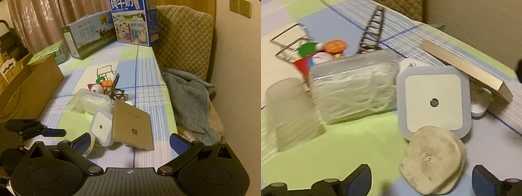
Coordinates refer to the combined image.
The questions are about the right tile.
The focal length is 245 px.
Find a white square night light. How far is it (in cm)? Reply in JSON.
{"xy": [433, 102], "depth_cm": 20.9}
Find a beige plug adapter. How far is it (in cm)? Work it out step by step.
Position in the image: (432, 160)
Edges: (418, 192), (448, 131)
Apparent size = √((448 − 418)² + (192 − 131)²) = 68 px
Real size ≈ 5.1 cm
Distance from the camera = focal length × real size ÷ apparent size = 245 × 5.1 ÷ 68 = 18.4 cm
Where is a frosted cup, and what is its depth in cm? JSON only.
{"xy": [293, 114], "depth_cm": 23.8}
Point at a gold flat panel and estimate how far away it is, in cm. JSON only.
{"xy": [468, 72], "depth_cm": 20.6}
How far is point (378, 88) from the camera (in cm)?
22.8
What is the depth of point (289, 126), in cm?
22.9
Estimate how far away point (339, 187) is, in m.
0.10
